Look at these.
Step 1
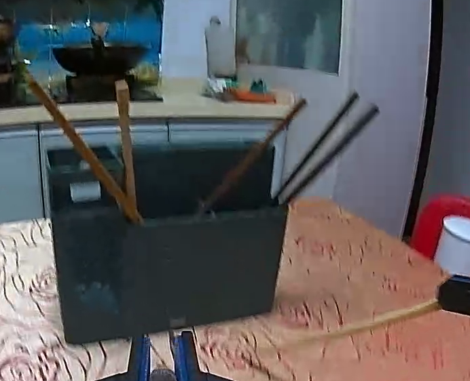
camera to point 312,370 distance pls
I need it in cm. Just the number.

33.6

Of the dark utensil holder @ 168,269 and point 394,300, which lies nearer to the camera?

dark utensil holder @ 168,269

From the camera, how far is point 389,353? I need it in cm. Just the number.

36.6

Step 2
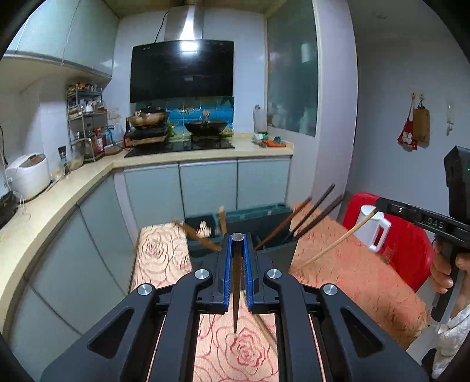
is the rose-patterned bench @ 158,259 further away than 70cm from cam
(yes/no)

No

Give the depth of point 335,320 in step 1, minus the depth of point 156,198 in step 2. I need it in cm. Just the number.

-68.1

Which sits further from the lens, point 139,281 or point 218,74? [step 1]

point 218,74

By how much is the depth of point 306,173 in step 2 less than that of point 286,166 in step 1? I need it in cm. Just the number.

28.9

